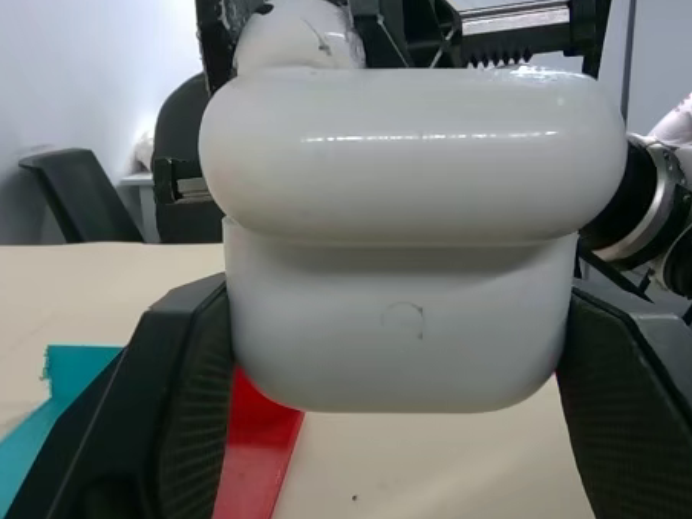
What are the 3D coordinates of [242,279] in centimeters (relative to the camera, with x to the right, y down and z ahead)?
(-1.5, 0.3, 8.5)

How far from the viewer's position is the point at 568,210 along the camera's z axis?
0.073 meters

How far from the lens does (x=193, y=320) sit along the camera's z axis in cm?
7.6

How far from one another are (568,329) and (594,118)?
0.102 feet

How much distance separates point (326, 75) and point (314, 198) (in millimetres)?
18

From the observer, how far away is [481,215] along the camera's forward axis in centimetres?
7.1

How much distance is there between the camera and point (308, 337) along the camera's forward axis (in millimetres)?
83

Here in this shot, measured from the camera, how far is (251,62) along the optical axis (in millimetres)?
93

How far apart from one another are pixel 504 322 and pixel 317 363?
1.02 inches

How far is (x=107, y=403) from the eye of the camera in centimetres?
6.5

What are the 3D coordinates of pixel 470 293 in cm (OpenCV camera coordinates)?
(1.6, 0.4, 7.9)

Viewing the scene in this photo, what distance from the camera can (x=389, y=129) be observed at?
2.75 inches

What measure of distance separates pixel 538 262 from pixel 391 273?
0.064 feet

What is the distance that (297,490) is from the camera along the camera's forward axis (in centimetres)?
29.0
